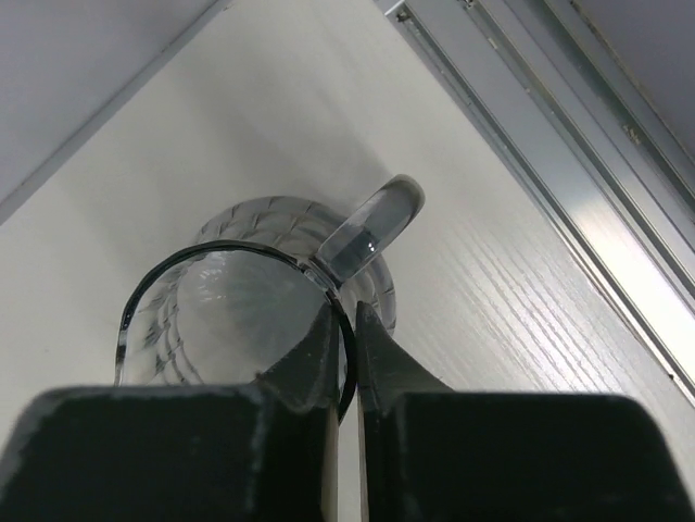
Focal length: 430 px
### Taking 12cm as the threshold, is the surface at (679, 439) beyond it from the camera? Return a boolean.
True

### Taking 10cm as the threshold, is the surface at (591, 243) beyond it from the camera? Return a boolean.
True

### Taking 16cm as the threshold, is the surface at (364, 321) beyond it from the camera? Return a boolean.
False

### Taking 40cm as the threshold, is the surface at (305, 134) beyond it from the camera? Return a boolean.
False

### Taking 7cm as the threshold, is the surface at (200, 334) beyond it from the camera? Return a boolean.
True

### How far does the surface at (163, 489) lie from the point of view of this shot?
2.9cm

